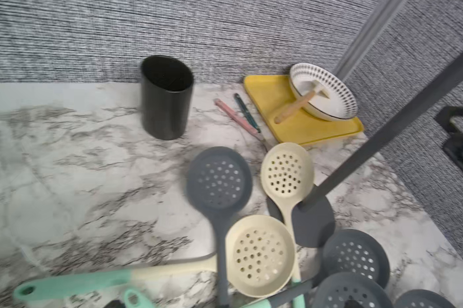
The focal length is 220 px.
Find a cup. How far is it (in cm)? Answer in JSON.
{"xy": [168, 77], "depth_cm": 36.0}
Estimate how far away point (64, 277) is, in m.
0.239
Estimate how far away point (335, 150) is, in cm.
51.8
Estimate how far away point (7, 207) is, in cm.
25.6
